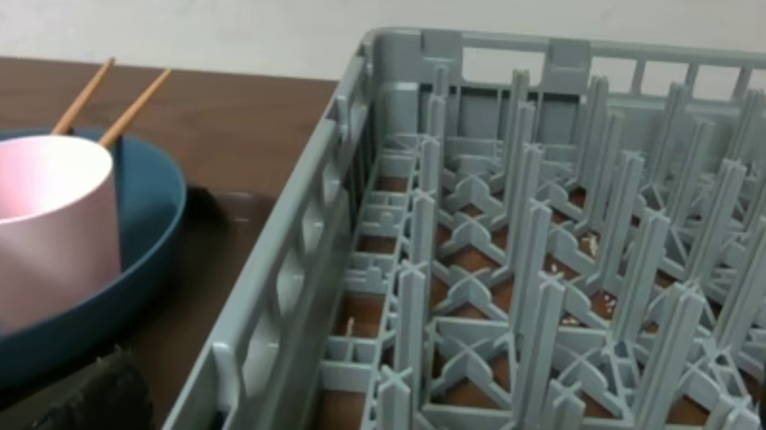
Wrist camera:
- end effector tip to the pale pink cup distance: 29.5 cm
